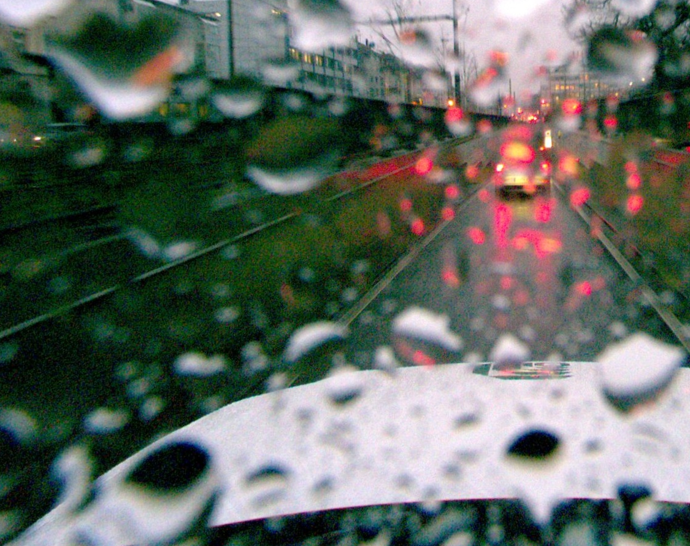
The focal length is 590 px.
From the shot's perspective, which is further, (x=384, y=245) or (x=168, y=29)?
(x=168, y=29)

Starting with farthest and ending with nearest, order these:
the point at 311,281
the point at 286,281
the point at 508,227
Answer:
the point at 508,227 → the point at 311,281 → the point at 286,281

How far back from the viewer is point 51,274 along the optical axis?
350cm

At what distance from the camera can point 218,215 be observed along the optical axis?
498cm

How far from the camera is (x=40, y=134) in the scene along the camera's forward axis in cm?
362

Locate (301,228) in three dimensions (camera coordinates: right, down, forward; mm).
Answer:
(-414, -461, 6527)

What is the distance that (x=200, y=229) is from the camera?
4.73 meters

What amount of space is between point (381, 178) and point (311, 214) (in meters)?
2.98

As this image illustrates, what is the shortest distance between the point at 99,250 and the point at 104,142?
70 cm

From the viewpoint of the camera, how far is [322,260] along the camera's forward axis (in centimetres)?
718

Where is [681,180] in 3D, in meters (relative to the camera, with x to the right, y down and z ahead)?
(5.24, -1.28, 8.45)

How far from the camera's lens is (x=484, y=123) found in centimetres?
3492

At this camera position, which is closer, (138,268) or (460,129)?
(138,268)

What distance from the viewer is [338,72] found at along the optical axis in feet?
116

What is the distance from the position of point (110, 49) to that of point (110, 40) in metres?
0.79

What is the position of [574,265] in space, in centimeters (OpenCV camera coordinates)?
(266, -1, 679)

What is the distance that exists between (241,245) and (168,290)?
3.41 feet

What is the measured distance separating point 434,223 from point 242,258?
6501 mm

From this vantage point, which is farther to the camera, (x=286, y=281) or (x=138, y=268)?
(x=286, y=281)

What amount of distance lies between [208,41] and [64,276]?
7145 centimetres

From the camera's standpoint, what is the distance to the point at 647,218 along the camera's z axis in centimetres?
1014

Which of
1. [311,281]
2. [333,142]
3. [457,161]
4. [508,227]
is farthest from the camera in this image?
[457,161]

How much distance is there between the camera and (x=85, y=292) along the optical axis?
12.1 feet
